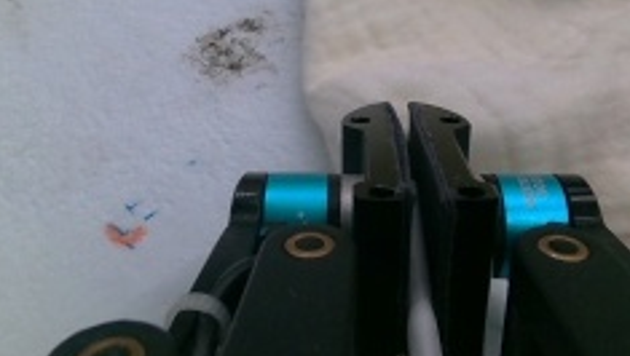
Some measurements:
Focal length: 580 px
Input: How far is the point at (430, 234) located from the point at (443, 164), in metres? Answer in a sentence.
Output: The straight-line distance between the point at (430, 234) and the point at (443, 164) is 0.010m.
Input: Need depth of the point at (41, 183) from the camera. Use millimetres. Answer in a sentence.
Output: The point at (41, 183) sits 137mm from the camera.
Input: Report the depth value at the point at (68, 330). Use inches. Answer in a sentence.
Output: The point at (68, 330) appears at a camera distance of 4.8in.
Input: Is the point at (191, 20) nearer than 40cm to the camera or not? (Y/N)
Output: Y
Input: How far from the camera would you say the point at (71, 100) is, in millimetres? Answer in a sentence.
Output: The camera sees the point at (71, 100) at a depth of 147mm.
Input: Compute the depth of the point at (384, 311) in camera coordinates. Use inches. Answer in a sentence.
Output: The point at (384, 311) is at a depth of 3.2in.
